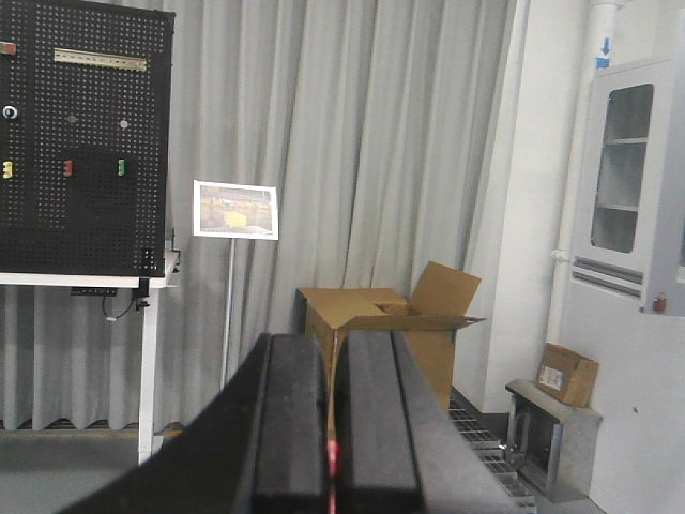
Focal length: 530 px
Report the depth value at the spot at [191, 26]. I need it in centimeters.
~220.8 centimeters
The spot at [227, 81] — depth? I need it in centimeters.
~226.2 centimeters
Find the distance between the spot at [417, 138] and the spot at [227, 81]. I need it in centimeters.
~91.2 centimeters
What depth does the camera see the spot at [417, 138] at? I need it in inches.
~99.0 inches
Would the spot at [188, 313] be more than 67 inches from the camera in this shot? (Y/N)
Y
